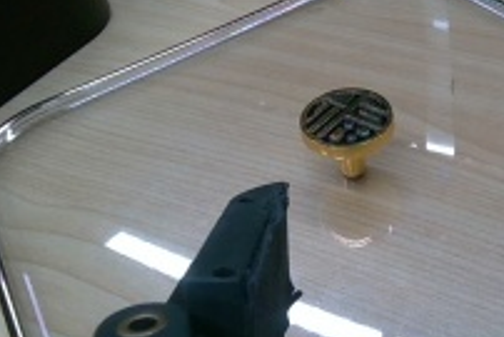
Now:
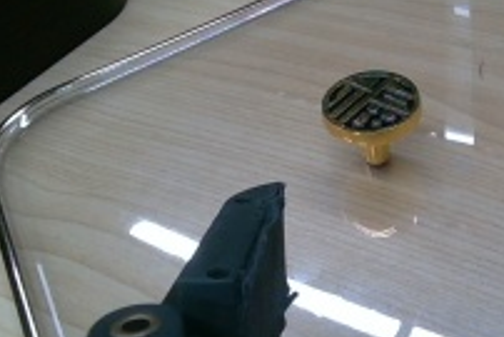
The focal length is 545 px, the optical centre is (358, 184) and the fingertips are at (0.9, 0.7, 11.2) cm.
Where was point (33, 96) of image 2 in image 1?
[18, 110]
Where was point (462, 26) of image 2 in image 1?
[435, 44]
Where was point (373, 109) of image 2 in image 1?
[348, 124]
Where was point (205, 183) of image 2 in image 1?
[188, 195]
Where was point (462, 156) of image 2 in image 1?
[434, 168]
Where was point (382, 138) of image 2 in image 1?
[358, 152]
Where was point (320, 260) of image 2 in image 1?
[299, 268]
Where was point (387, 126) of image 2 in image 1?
[362, 140]
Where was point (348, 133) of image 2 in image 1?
[325, 147]
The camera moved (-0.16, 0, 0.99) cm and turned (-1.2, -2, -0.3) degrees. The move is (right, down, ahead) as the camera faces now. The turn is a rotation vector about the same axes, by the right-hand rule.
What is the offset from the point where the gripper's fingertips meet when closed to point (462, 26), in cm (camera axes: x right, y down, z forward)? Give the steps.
Same point in image 1: (435, 44)
Lens distortion: small
Corrected for the turn = (435, 44) rotated by (1.2, 2, 0.3) degrees = (456, 31)
Disparity in x = 456 - 462 = -6 px, too small to triangulate
Estimated depth ≈ 25.3 cm
Right of the camera = (x - centre x) * depth / focal length = (462 - 358) * 25.3 / 545 = 4.8 cm
Down from the camera = (y - centre y) * depth / focal length = (26 - 184) * 25.3 / 545 = -7.3 cm
From the fingertips = (right, down, depth) - fingertips = (4.8, -7.3, 25.3) - (0.9, 0.7, 11.2) = (3.9, -8.0, 14.1) cm
Between the fingers? no
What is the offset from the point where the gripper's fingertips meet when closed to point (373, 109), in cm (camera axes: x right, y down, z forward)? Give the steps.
Same point in image 1: (348, 124)
Lens distortion: small
Corrected for the turn = (348, 124) rotated by (1.2, 2, 0.3) degrees = (367, 112)
Disparity in x = 367 - 373 = -6 px, too small to triangulate
Estimated depth ≈ 17.6 cm
Right of the camera = (x - centre x) * depth / focal length = (373 - 358) * 17.6 / 545 = 0.5 cm
Down from the camera = (y - centre y) * depth / focal length = (109 - 184) * 17.6 / 545 = -2.4 cm
From the fingertips = (right, down, depth) - fingertips = (0.5, -2.4, 17.6) - (0.9, 0.7, 11.2) = (-0.4, -3.1, 6.4) cm
Between the fingers? no
